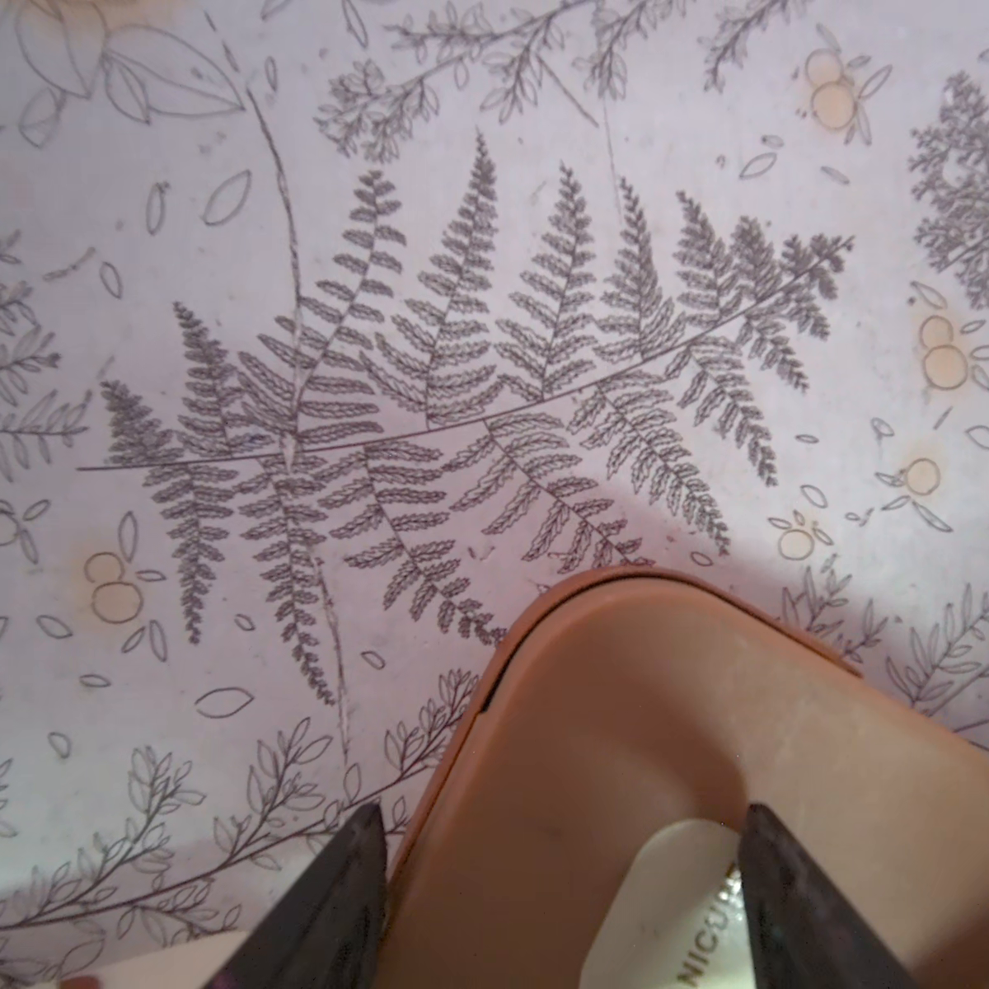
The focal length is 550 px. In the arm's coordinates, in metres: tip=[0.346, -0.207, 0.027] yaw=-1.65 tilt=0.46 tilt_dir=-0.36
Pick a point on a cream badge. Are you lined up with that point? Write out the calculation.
Cream badge: pixel (681, 865)
Where the gripper would land: (561, 774)
Offset right in the image ≈ 0.016 m
Offset up in the image ≈ -0.001 m
Image right, in the arm's axes = (cos(yaw), sin(yaw)) = (cos(-1.65), sin(-1.65)) = (-0.079, -0.997)
Image up, in the arm's axes = (-sin(yaw), cos(yaw)) = (0.997, -0.079)
Move = offset right · image right + offset up · image up = 0.016 · (-0.079, -0.997) + (-0.001) · (0.997, -0.079) = (-0.002, -0.016) m
Target = tip + move = (0.346, -0.207) + (-0.002, -0.016) = (0.344, -0.223) m
Distance to move = √((-0.002)² + (-0.016)²) = 0.016 m
Lined up (within 0.02 m)? 0.016 < 0.02, so yes
